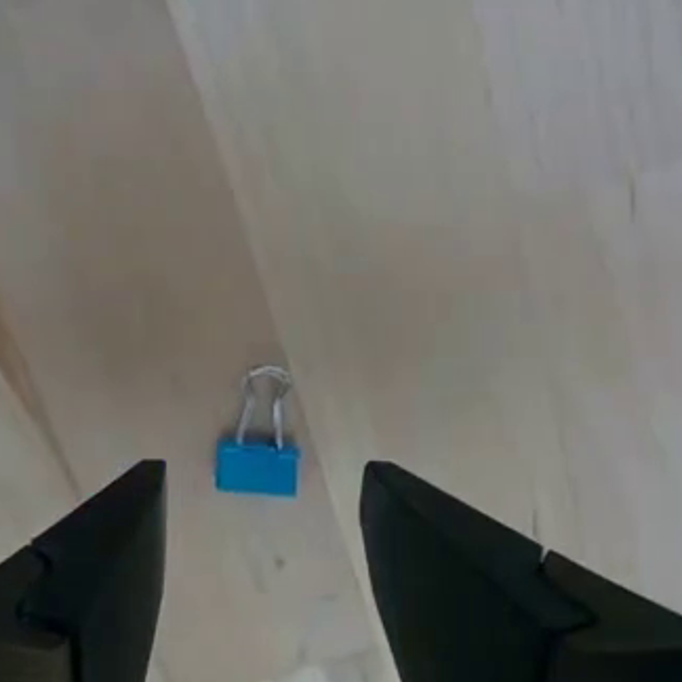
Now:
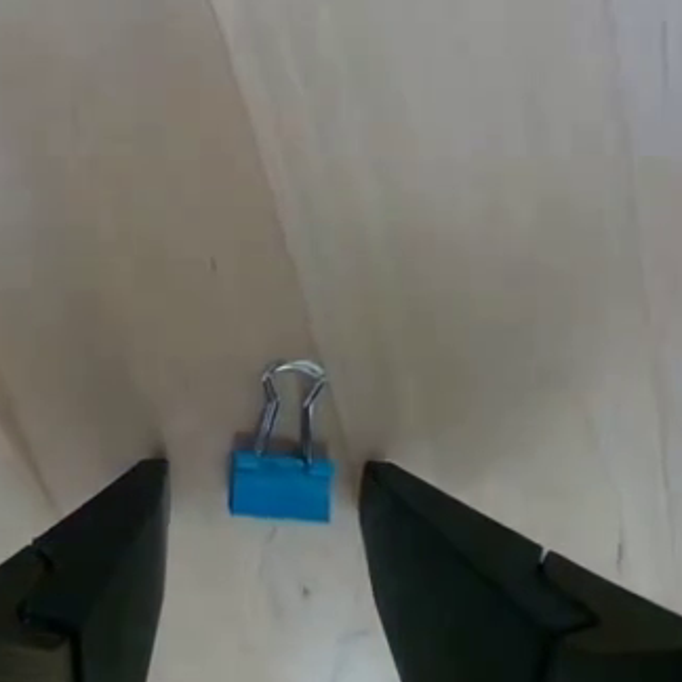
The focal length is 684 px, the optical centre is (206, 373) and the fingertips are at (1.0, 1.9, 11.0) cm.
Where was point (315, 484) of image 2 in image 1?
[285, 465]
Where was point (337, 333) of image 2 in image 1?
[299, 342]
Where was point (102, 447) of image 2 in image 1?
[116, 436]
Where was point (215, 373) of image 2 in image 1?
[205, 377]
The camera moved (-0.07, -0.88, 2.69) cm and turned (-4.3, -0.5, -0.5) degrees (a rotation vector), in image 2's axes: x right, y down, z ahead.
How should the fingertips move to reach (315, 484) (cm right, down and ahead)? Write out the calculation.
Match in image 1: (285, 465)
Lens distortion: small
Without the rotation = (285, 465) rotated by (4.3, 0.5, 0.5) degrees = (290, 414)
Parallax in y = 414 - 484 = -70 px
Pixels from centre = 414 - 373 = 41 px
Depth = (focal length * move down - pixels from centre * move ahead) / parallax = (684 * (-0.88) - 41 * 2.69) / (-70) = (-601.92 - 110.29) / (-70) = -712.21 / (-70) = 10.2 cm
Right of the camera = (x - centre x) * depth / focal length = (315 - 206) * 10.2 / 684 = 1.6 cm
Down from the camera = (y - centre y) * depth / focal length = (484 - 373) * 10.2 / 684 = 1.7 cm
From the fingertips = (right, down, depth) - fingertips = (1.6, 1.7, 10.2) - (1.0, 1.9, 11.0) = (0.6, -0.2, -0.8) cm
If I closed now, would that point be between the fingertips? yes
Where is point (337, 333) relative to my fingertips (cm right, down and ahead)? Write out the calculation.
Match in image 1: (299, 342)
Lens distortion: small
Without the rotation = (299, 342) rotated by (4.3, 0.5, 0.5) degrees = (306, 291)
Parallax in y = 291 - 333 = -42 px
Pixels from centre = 291 - 373 = -82 px
Depth = (focal length * move down - pixels from centre * move ahead) / parallax = (684 * (-0.88) - (-82) * 2.69) / (-42) = (-601.92 - (-220.58)) / (-42) = -381.34 / (-42) = 9.1 cm
Right of the camera = (x - centre x) * depth / focal length = (337 - 206) * 9.1 / 684 = 1.7 cm
Down from the camera = (y - centre y) * depth / focal length = (333 - 373) * 9.1 / 684 = -0.5 cm
From the fingertips = (right, down, depth) - fingertips = (1.7, -0.5, 9.1) - (1.0, 1.9, 11.0) = (0.7, -2.4, -1.9) cm
If I closed now, would that point be between the fingertips? no
